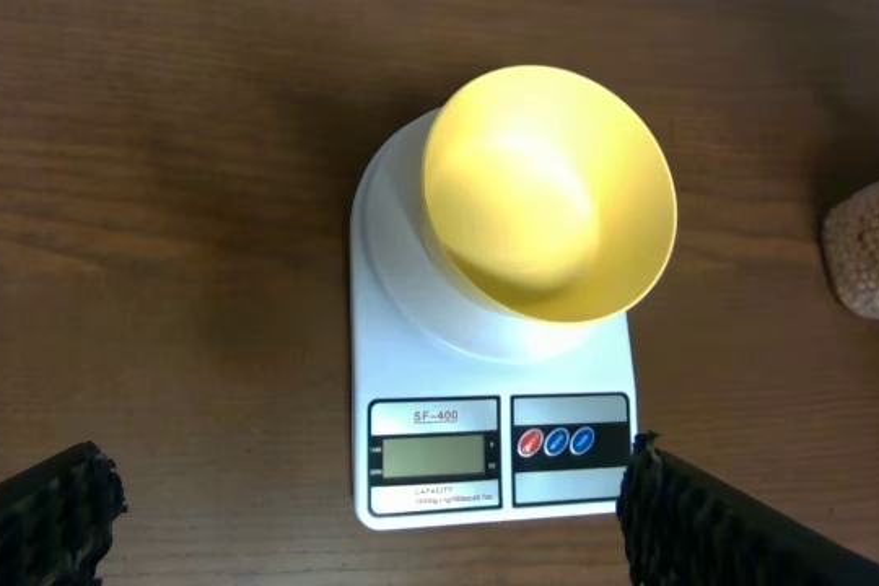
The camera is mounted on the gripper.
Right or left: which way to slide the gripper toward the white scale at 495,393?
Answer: Right, I think.
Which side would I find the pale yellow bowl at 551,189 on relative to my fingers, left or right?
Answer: Right, that's it.
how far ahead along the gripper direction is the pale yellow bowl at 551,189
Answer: I'd say 19.8 cm.
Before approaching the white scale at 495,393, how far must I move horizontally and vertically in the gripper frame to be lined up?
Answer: It's 6.3 cm to the right and 9.0 cm down in the gripper's frame.
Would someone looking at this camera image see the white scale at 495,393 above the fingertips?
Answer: Yes.
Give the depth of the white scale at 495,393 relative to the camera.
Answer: The white scale at 495,393 sits about 26.7 cm away.
